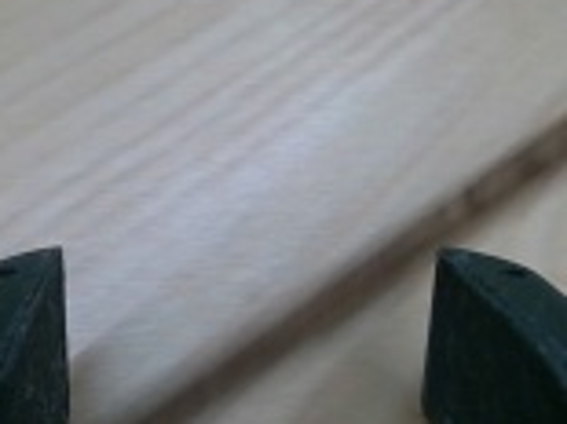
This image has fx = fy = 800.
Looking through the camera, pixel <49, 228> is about 11.9 centimeters away.
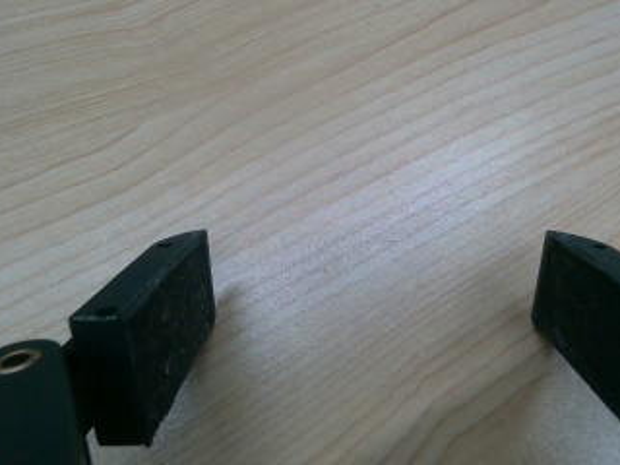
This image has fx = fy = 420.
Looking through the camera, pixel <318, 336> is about 10.2 centimeters away.
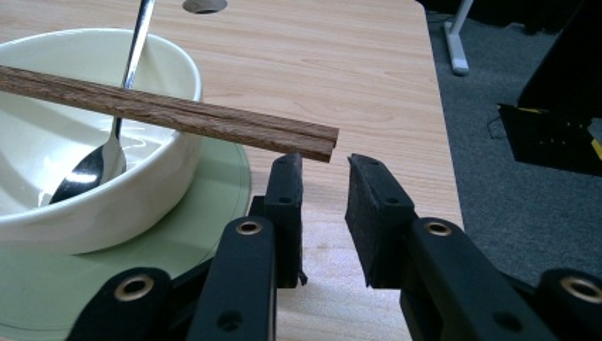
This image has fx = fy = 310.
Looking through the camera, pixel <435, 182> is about 19.8 centimeters away.
